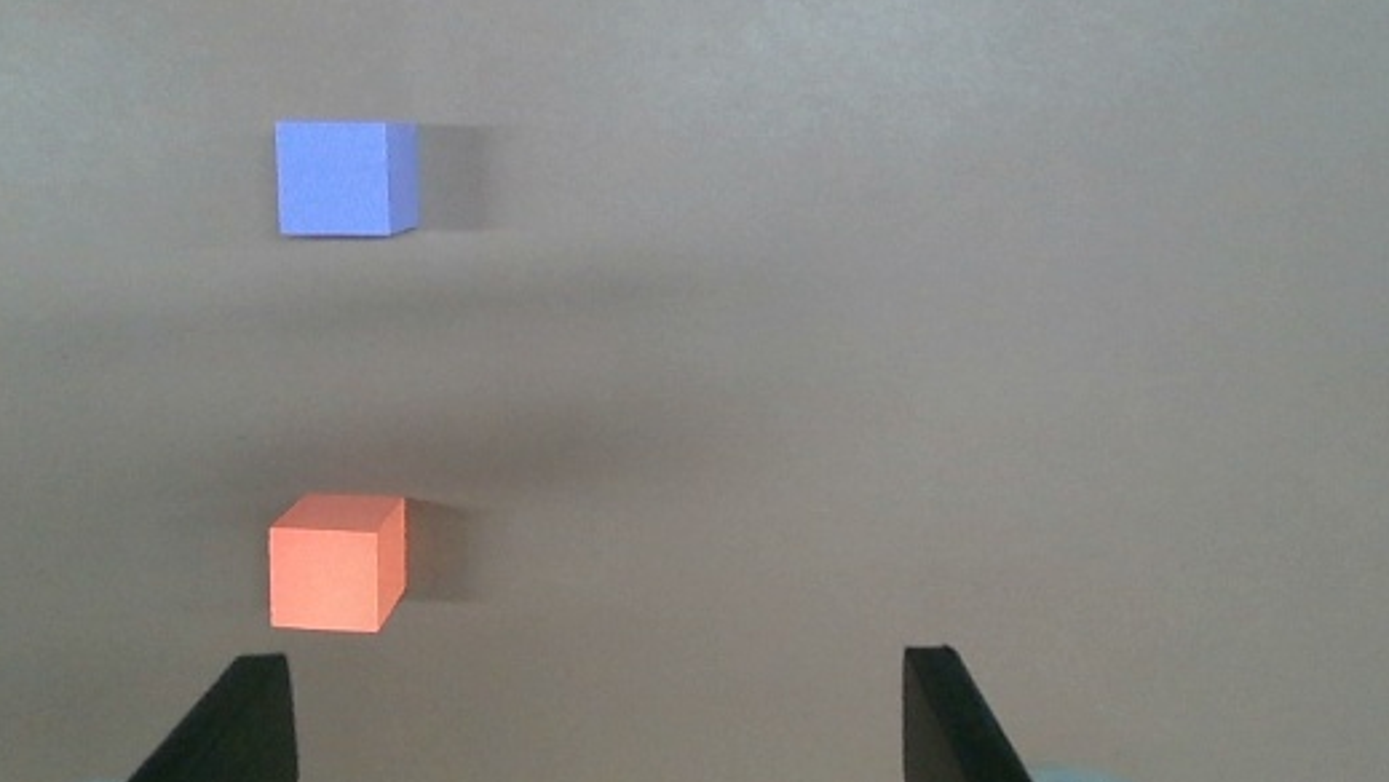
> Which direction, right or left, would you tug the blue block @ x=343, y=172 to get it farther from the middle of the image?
left
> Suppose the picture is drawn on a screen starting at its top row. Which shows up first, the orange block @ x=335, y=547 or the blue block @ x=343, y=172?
the blue block
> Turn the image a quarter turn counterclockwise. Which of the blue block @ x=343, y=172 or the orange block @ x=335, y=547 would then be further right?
the orange block
